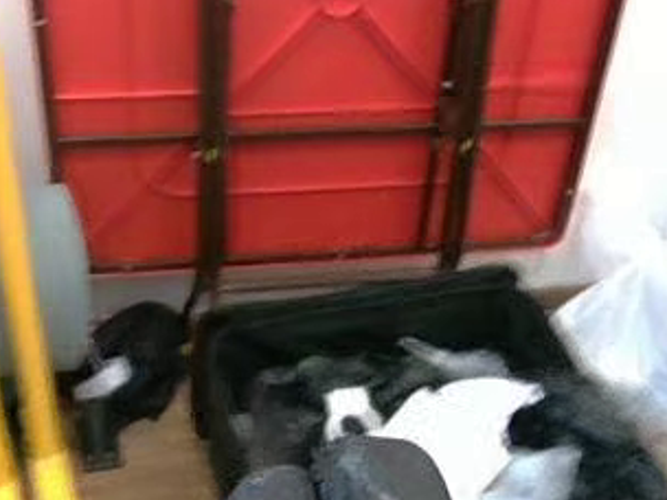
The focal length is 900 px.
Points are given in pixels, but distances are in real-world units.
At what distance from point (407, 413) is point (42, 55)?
687mm

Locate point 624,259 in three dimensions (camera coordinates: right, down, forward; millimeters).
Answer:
(488, 20, 1538)

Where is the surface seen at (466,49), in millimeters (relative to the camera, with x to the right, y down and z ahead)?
(191, -289, 1346)

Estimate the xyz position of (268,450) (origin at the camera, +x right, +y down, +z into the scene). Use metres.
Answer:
(-0.074, 0.230, 0.999)

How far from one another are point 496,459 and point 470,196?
48.9cm

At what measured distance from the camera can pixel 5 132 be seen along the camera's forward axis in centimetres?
101.0

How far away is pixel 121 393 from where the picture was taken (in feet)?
4.565

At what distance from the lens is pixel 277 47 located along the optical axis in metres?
1.310

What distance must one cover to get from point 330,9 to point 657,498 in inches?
30.91

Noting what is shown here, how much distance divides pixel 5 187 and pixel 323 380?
474 mm

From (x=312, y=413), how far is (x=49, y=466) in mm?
391

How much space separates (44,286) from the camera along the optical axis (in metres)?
1.174

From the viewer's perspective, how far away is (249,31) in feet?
4.223

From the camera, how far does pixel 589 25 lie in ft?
4.721

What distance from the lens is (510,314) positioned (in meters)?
1.289

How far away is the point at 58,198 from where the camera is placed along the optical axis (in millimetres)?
1232

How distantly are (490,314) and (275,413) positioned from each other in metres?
0.366

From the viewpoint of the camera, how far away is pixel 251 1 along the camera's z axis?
4.162 feet
